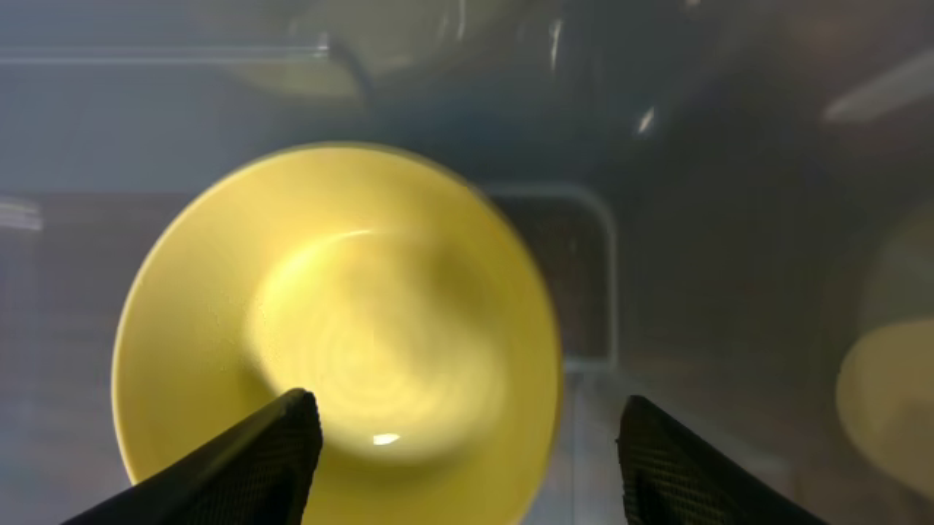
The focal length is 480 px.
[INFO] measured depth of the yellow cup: 16.2 cm
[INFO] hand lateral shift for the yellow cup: 4.3 cm left
